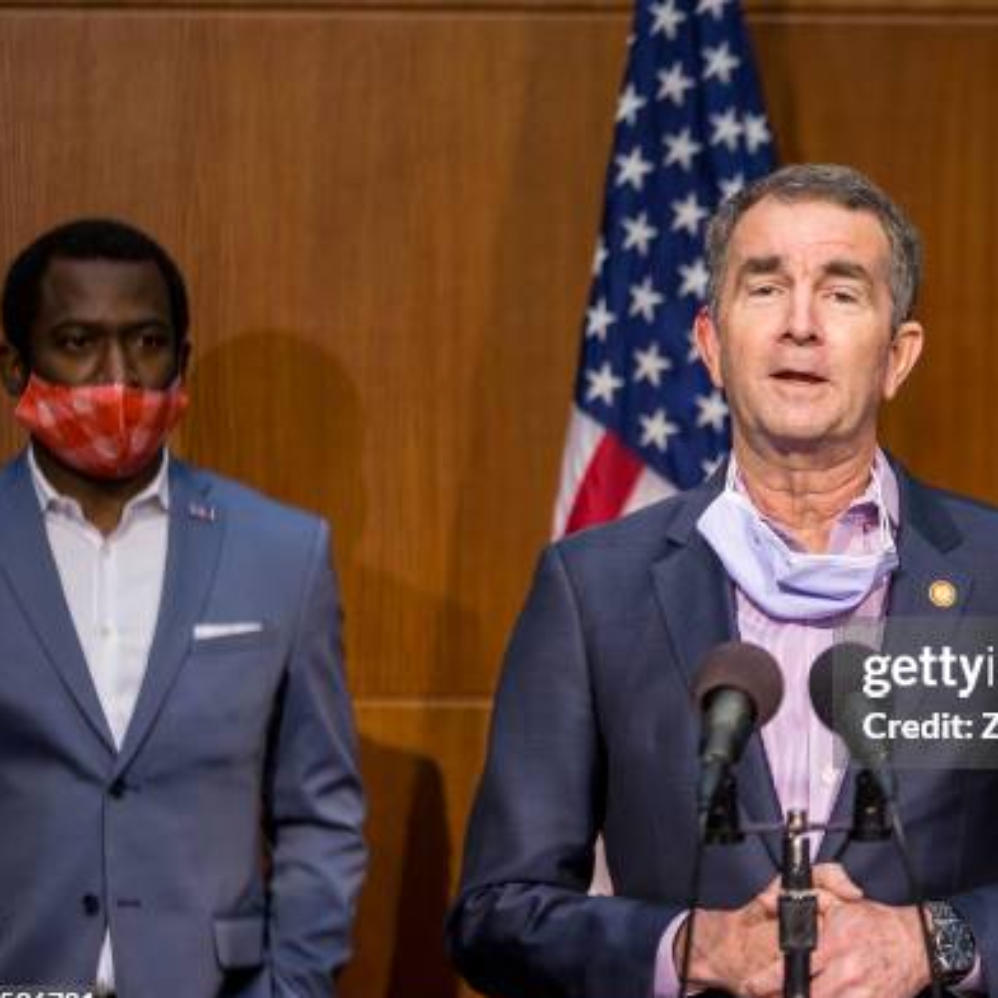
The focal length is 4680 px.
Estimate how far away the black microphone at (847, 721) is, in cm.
455.9
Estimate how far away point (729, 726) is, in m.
4.348
